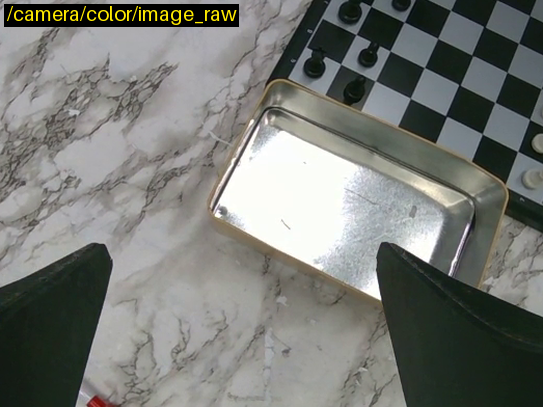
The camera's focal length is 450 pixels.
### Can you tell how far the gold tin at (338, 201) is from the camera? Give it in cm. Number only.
35.6

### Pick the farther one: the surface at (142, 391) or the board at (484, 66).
board at (484, 66)

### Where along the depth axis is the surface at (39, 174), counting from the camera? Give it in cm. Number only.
34.5

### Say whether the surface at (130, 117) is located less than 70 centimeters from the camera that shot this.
yes

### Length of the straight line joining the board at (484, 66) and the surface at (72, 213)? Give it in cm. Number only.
35.6

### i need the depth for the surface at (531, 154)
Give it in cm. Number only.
36.4

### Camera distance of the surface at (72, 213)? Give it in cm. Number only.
34.0

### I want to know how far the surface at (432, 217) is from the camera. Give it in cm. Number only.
36.0

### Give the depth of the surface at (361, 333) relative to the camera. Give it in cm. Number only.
33.8

